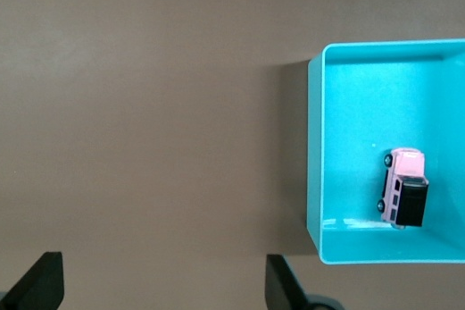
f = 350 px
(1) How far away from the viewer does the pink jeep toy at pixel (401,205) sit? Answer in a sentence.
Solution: Along the camera's viewing axis, the pink jeep toy at pixel (401,205) is 55.6 cm out.
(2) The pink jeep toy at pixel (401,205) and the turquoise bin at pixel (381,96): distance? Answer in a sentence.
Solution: The pink jeep toy at pixel (401,205) and the turquoise bin at pixel (381,96) are 18.2 cm apart.
